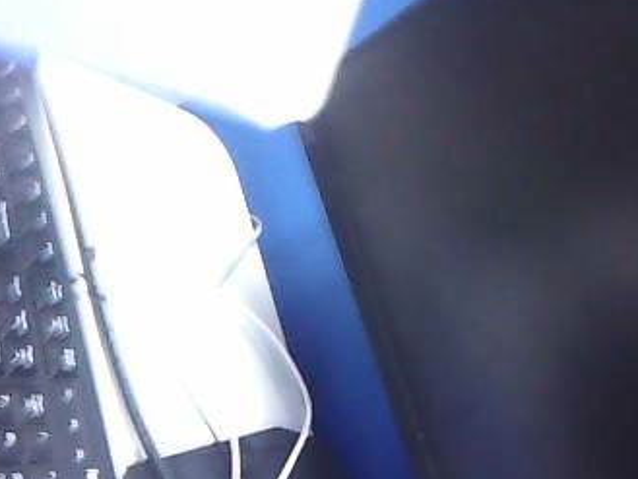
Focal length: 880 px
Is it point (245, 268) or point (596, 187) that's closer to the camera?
Point (596, 187) is closer to the camera.

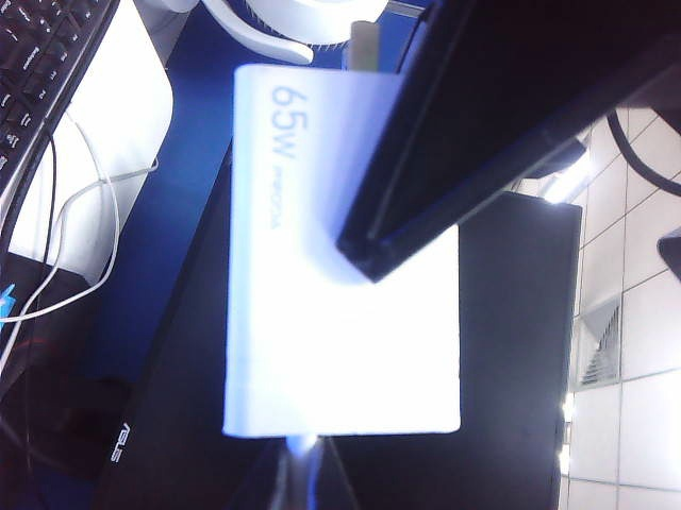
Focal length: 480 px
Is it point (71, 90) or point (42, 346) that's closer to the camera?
Point (71, 90) is closer to the camera.

